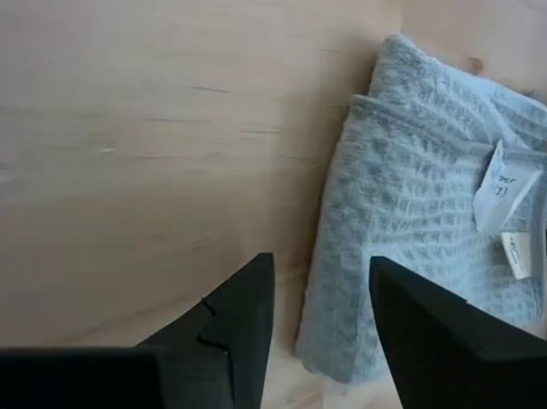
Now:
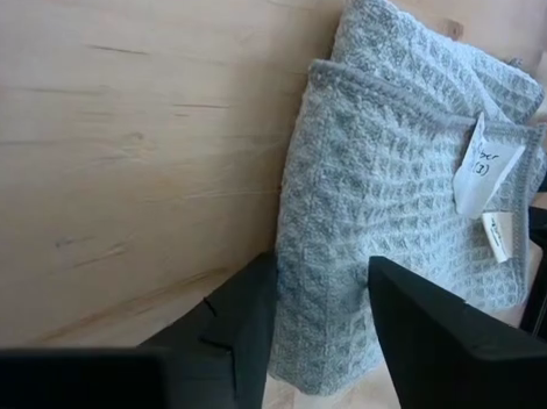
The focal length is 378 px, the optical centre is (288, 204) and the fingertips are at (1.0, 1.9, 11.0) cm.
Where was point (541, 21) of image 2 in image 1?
out of view
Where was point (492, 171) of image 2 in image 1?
[510, 193]
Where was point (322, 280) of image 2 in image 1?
[355, 280]
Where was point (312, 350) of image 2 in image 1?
[345, 342]
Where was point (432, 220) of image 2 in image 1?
[453, 235]
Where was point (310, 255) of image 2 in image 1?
[345, 257]
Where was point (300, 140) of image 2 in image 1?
[341, 160]
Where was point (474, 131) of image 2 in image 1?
[492, 157]
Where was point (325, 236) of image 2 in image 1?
[359, 242]
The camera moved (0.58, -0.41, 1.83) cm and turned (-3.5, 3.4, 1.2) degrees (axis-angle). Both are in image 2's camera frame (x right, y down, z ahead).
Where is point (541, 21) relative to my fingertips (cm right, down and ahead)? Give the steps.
Same point in image 1: out of view, so can't triangulate
Estimated depth ≈ 23.9 cm
Right of the camera ≈ 16.2 cm
Down from the camera ≈ -11.8 cm
Offset = (right, down, depth) - fingertips = (16.2, -11.8, 23.9) - (1.0, 1.9, 11.0) = (15.2, -13.7, 12.9) cm
Is that point where the fingertips would close? no
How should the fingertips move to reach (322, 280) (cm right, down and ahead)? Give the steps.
Same point in image 1: (355, 280)
Lens distortion: small
Corrected for the turn = (355, 280) rotated by (3.5, -3.4, -1.2) degrees = (333, 255)
Shift in y = 255 - 280 = -25 px
Pixels from centre = 255 - 204 = 51 px
Depth = (focal length × move down - pixels from centre × move ahead) / shift = (378 × (-0.41) - 51 × 1.83) / (-25) = (-154.98 - 93.33) / (-25) = -248.31 / (-25) = 9.9 cm
Right of the camera = (x - centre x) × depth / focal length = (322 - 288) × 9.9 / 378 = 0.9 cm
Down from the camera = (y - centre y) × depth / focal length = (280 - 204) × 9.9 / 378 = 2.0 cm
Offset = (right, down, depth) - fingertips = (0.9, 2.0, 9.9) - (1.0, 1.9, 11.0) = (-0.1, 0.1, -1.1) cm
Is that point where the fingertips would close? yes
